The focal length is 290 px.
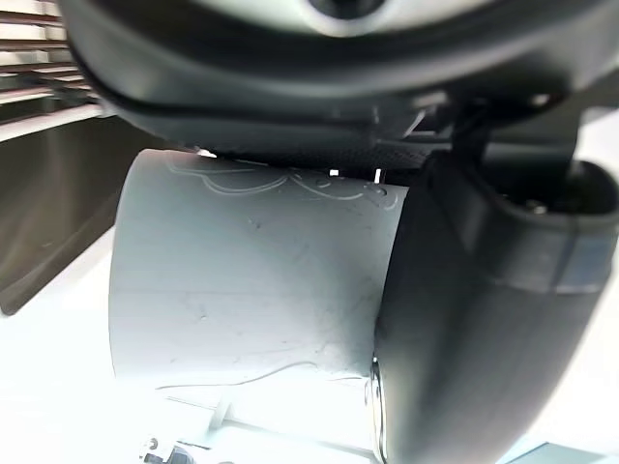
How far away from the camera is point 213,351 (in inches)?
2.93

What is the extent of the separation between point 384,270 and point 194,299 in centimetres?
4.9

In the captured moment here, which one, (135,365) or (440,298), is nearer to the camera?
(440,298)

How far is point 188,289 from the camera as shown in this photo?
70 mm

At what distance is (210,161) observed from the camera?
82 millimetres

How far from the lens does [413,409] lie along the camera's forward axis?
0.198 ft

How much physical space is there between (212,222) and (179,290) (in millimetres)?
18

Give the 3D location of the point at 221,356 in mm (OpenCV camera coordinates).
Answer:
(-26, 29, 75)

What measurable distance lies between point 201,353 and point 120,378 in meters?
0.022

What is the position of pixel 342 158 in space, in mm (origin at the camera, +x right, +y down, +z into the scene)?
(5, -23, 75)

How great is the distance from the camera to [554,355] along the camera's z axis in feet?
0.154

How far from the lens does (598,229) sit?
0.037 meters

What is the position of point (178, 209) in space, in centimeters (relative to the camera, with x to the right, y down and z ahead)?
(-3.7, -1.0, 7.4)

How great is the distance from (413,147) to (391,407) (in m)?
0.060

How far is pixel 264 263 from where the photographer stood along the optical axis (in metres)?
0.073

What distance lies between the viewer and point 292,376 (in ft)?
0.260

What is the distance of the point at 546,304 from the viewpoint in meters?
0.042

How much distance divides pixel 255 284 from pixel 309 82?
47 millimetres

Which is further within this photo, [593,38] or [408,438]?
[408,438]
